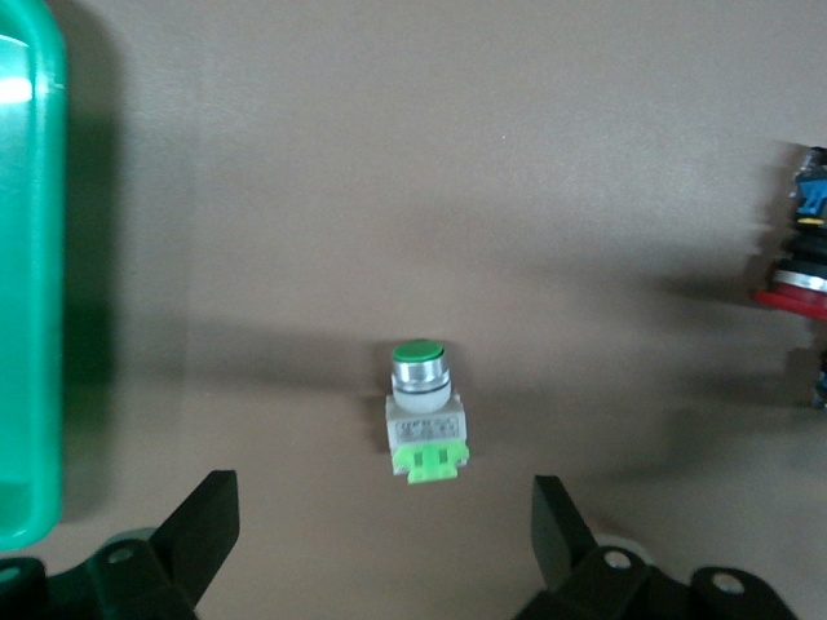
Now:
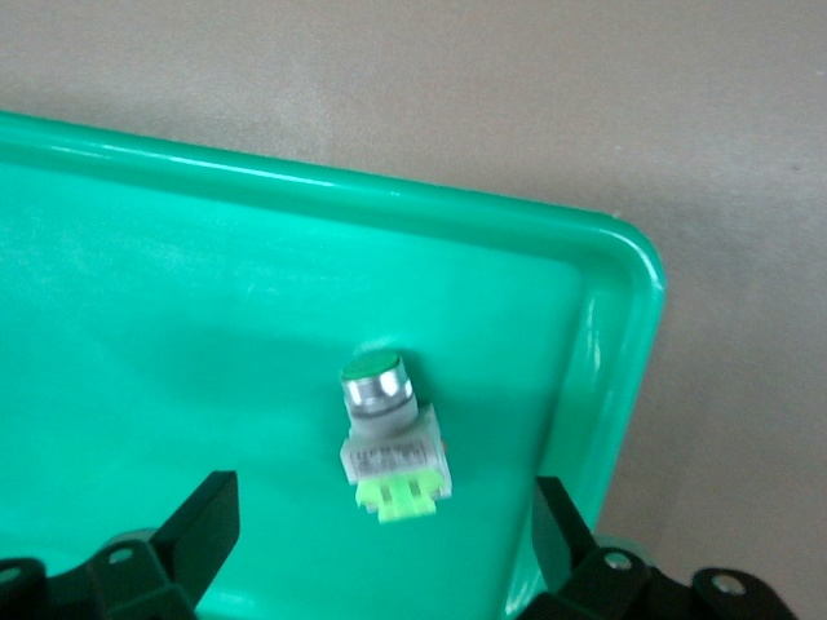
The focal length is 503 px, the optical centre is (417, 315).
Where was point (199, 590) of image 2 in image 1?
on the gripper
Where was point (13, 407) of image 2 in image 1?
out of view
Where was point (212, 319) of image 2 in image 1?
out of view
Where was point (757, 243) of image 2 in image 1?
[198, 22]
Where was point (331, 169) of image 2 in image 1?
out of view
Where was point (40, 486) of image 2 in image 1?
out of view
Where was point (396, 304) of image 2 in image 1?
out of view
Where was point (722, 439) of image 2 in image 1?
[216, 230]
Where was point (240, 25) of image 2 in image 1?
out of view
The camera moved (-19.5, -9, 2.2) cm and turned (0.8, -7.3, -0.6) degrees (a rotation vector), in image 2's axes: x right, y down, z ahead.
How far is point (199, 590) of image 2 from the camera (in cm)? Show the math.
Match in image 1: it moves with the camera, so can't triangulate
Depth ≈ 12.5 cm
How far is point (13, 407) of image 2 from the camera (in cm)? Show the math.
Match in image 1: out of view, so can't triangulate
Depth ≈ 23.4 cm
